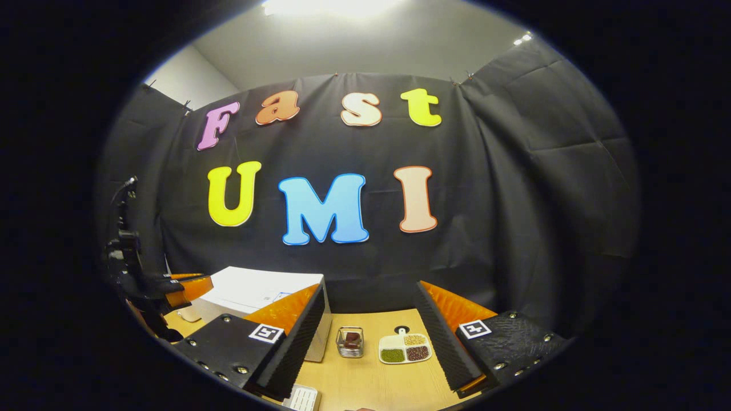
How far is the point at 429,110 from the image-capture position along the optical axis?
2.389 ft

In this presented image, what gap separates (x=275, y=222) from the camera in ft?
2.14

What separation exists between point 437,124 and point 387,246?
2.192 ft

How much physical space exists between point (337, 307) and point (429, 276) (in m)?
0.41

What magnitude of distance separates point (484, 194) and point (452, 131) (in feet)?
1.20

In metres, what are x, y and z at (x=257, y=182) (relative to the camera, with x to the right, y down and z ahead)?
(-0.444, -0.122, 0.642)

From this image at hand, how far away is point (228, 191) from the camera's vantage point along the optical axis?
61.8 cm

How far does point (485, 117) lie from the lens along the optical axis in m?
0.63

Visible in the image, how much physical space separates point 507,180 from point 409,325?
74.7 cm

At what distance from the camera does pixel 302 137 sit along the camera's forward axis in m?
0.67

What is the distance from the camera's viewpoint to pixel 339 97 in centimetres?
69.8

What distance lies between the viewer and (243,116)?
629 mm

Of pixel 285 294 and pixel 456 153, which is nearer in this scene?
pixel 285 294

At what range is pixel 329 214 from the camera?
68.2 cm

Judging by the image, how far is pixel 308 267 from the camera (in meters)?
0.66

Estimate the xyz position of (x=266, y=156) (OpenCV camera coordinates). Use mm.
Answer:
(-412, -248, 649)

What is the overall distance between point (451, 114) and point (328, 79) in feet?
2.16

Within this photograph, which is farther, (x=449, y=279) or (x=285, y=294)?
(x=449, y=279)

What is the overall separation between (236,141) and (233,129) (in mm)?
95

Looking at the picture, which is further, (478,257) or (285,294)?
(478,257)

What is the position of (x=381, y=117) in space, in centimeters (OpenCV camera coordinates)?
(6.9, -46.1, 71.6)
